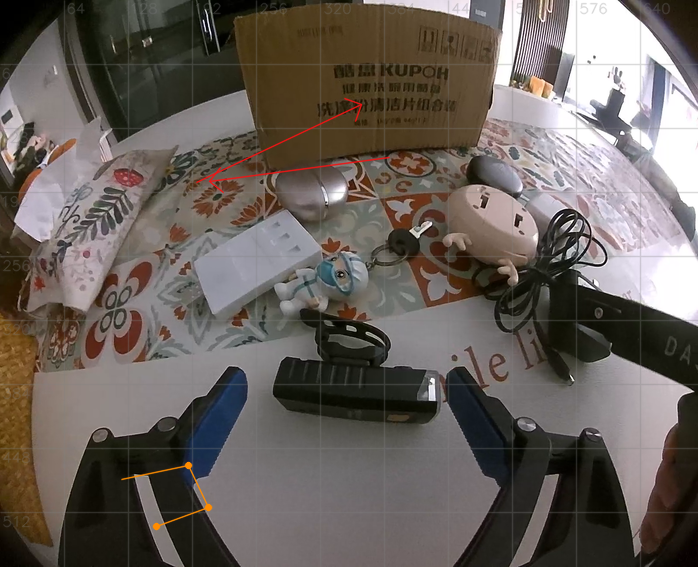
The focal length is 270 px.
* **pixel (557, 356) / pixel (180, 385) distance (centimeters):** 22.7
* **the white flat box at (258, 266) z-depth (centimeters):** 15.2
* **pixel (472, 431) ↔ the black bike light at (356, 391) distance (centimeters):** 4.9
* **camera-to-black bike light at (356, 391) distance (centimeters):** 10.4
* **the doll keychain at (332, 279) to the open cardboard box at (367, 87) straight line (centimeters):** 16.3
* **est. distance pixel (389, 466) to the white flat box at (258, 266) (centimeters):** 13.0
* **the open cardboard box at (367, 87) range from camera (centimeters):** 16.6
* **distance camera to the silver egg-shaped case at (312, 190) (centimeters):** 17.0
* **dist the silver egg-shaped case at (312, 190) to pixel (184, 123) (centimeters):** 42.3
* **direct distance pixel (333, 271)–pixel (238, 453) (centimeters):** 10.9
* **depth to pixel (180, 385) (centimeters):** 13.2
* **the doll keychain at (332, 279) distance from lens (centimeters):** 13.6
